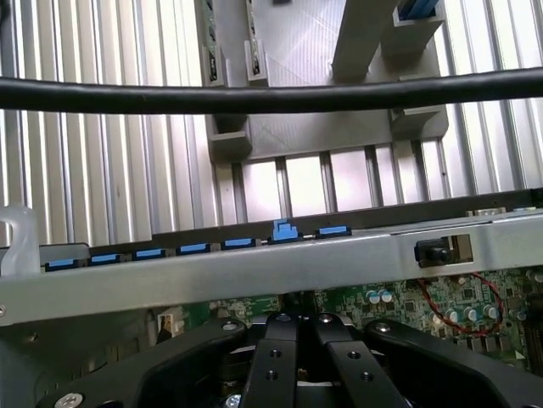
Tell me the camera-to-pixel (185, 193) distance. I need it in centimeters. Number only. 29.9
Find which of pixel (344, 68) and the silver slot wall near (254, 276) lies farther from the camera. pixel (344, 68)
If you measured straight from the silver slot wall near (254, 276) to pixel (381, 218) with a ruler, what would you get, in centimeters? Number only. 17.7
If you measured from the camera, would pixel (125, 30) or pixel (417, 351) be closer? pixel (417, 351)
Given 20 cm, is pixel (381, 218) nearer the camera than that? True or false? False
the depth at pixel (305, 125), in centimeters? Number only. 29.1
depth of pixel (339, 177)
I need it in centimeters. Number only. 29.3
